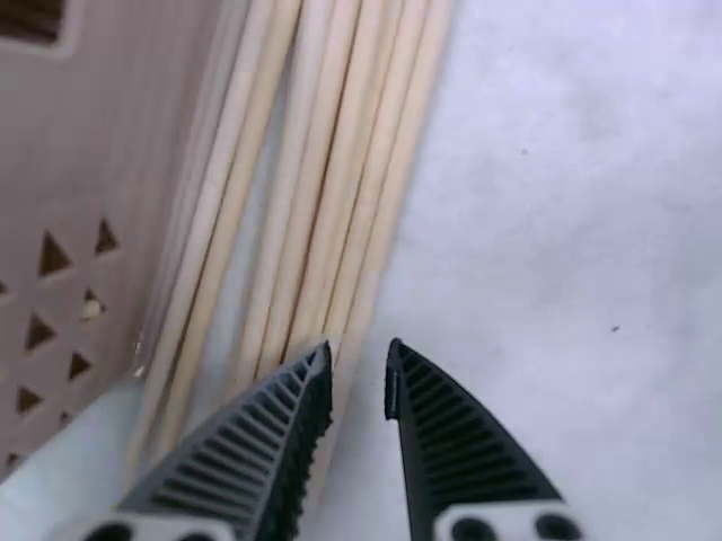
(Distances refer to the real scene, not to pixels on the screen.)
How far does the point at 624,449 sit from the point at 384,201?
96 millimetres

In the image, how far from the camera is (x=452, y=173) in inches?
5.18

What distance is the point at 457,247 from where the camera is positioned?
13.6cm

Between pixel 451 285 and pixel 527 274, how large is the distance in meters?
0.020

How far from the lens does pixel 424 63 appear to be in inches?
4.93

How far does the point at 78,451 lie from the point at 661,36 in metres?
0.208

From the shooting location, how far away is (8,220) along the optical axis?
0.250 feet

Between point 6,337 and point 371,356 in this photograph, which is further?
point 371,356

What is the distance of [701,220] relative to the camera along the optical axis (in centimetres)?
12.5

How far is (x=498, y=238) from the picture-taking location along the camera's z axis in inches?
5.26

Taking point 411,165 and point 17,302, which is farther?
point 411,165

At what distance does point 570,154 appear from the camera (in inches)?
4.97

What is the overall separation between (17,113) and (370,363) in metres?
0.104

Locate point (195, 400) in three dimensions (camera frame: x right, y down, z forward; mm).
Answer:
(-52, 40, 159)

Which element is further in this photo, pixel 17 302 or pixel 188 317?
pixel 188 317

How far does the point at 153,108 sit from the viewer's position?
10.5 cm

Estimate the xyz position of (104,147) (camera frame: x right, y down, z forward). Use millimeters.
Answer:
(-47, -23, 93)

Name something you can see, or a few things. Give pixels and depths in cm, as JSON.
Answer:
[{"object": "basket wall", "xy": [80, 204], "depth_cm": 9.2}]
